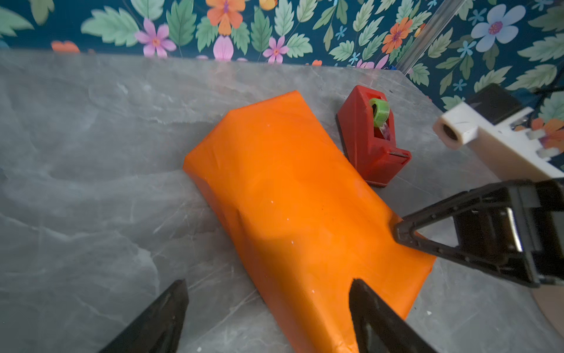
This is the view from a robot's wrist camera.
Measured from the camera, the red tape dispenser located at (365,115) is 31 cm away.
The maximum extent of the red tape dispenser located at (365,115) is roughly 16 cm.
